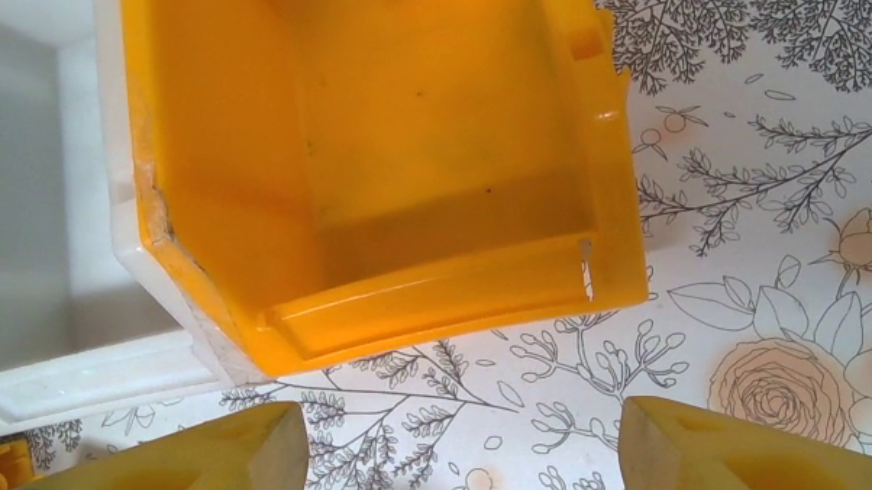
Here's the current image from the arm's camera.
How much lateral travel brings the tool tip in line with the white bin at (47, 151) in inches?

left by 7.0

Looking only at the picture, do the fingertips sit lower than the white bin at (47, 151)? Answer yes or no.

Yes

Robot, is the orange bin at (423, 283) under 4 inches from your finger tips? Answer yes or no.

Yes

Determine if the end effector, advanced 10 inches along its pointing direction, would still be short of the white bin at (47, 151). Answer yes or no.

No

